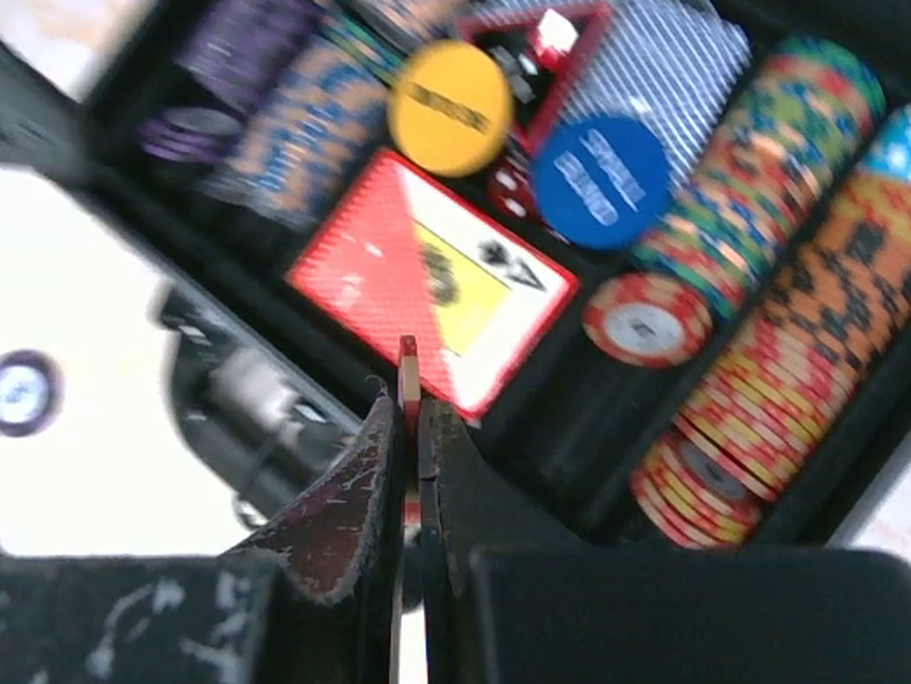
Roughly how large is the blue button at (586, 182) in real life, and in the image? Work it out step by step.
Real size ≈ 4.8 cm
Edge pixels: (533, 182), (669, 182)
Apparent size = 669 − 533 = 136 px
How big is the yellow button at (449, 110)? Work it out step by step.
Real size ≈ 4.8 cm
Edge pixels: (429, 169), (473, 46)
Apparent size = √((473 − 429)² + (169 − 46)²) = 131 px
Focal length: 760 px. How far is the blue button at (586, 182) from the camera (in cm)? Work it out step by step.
Distance = focal length × real size ÷ apparent size = 760 × 4.8 ÷ 136 = 26.8 cm
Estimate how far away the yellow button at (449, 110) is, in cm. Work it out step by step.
Distance = focal length × real size ÷ apparent size = 760 × 4.8 ÷ 131 = 27.8 cm
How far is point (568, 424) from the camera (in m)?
0.277
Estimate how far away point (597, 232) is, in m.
0.269
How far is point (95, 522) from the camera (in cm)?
32.9
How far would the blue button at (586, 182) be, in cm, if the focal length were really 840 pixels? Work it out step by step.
Distance = focal length × real size ÷ apparent size = 840 × 4.8 ÷ 136 = 29.6 cm
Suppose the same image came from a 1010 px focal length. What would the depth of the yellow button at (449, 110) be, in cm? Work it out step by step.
Distance = focal length × real size ÷ apparent size = 1010 × 4.8 ÷ 131 = 37.0 cm
